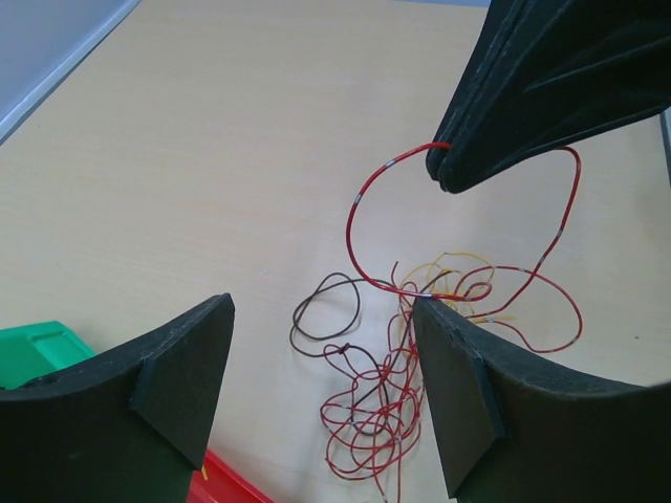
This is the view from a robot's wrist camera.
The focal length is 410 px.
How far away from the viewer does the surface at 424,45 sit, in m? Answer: Roughly 0.513m.
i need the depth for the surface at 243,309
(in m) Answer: Roughly 0.340m.
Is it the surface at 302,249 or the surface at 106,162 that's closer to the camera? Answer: The surface at 302,249.
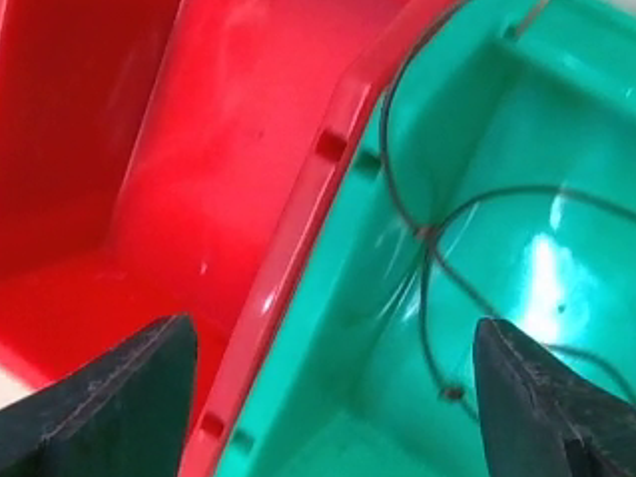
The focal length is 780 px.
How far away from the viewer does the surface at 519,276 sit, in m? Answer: Roughly 0.252m.
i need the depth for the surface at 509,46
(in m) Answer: Roughly 0.198m.
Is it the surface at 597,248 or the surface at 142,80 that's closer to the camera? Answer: The surface at 597,248.
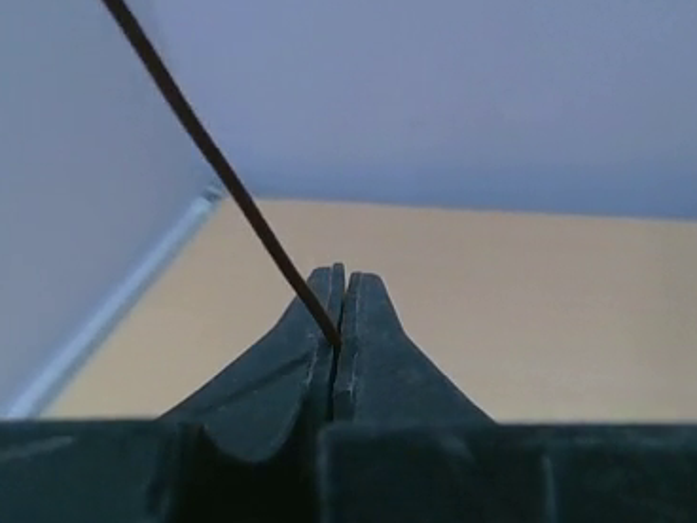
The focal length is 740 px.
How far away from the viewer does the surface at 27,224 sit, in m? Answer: Roughly 0.637m.
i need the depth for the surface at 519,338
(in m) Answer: Roughly 0.551m.
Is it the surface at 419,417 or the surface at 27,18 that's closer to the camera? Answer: The surface at 419,417.
